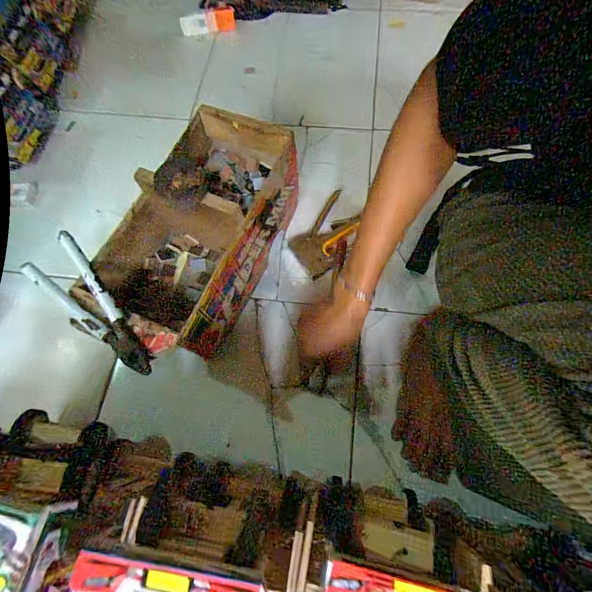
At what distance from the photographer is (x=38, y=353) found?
557 millimetres

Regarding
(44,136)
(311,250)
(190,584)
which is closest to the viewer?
(190,584)

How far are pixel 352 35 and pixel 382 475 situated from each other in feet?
3.107

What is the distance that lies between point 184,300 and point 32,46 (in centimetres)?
61.4

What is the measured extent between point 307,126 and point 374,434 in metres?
0.590

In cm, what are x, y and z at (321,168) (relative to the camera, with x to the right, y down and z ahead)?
(5.0, -24.8, 66.7)

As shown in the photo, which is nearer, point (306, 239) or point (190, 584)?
point (190, 584)

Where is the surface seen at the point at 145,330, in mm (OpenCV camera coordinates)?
(-177, 40, 402)

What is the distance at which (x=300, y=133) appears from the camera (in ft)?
2.226

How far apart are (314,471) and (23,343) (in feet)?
1.632

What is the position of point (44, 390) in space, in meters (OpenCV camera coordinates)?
(-0.397, 0.150, 0.540)

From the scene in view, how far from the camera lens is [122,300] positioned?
1.705 feet

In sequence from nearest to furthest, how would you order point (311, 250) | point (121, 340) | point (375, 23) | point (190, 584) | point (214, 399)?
point (190, 584) → point (121, 340) → point (214, 399) → point (311, 250) → point (375, 23)

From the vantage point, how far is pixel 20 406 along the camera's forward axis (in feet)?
1.677

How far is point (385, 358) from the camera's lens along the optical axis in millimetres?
536

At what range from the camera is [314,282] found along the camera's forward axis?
0.584m

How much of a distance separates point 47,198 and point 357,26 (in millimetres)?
802

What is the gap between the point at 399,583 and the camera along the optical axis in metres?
0.175

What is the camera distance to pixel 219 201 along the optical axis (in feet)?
1.383

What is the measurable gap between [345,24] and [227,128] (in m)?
0.525

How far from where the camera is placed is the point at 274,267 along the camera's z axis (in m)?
0.619

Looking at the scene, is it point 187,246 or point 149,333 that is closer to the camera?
point 149,333

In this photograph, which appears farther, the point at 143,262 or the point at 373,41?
the point at 373,41
